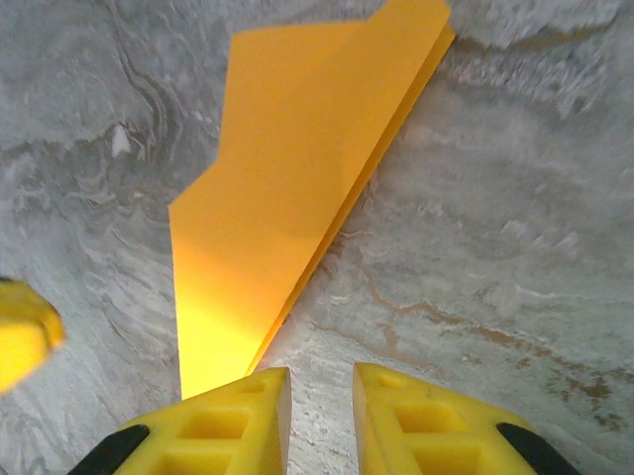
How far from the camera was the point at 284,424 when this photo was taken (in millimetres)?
81

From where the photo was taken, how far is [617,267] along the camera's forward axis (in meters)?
0.083

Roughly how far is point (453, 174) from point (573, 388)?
0.059 m

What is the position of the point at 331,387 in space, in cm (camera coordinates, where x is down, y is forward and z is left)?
(5.2, 13.3, -0.4)

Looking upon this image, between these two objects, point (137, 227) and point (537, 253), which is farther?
point (137, 227)

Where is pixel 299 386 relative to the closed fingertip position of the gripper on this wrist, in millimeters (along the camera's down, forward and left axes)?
(19, 49, 8)

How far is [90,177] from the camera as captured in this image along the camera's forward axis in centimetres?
25.1

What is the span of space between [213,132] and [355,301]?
0.098 metres

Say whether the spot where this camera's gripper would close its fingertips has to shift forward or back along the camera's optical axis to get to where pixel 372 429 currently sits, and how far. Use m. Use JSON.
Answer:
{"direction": "back", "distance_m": 0.028}

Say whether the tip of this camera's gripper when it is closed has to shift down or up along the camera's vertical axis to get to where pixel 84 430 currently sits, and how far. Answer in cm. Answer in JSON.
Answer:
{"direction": "down", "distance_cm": 10.3}

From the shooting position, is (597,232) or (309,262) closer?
(597,232)

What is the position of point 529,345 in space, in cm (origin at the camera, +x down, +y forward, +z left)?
(2.7, 9.4, -5.2)

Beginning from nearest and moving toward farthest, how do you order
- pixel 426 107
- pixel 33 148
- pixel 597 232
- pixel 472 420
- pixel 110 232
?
pixel 472 420
pixel 597 232
pixel 426 107
pixel 110 232
pixel 33 148

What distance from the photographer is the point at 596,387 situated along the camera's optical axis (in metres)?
0.086

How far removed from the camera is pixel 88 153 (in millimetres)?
250

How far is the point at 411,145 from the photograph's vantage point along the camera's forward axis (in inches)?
4.39

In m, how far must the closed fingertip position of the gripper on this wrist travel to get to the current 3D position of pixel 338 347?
0.038

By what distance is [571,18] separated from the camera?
86mm

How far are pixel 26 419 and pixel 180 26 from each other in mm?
388

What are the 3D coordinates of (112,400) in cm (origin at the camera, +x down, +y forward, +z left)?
(10.3, 24.4, 13.1)

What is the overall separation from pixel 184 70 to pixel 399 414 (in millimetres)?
174

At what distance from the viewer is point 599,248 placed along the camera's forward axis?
0.278 feet

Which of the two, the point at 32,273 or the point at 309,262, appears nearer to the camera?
the point at 309,262

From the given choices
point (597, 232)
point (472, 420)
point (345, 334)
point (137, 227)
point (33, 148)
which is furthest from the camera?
point (33, 148)

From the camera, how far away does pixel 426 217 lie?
0.109 m

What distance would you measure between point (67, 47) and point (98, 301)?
0.177 meters
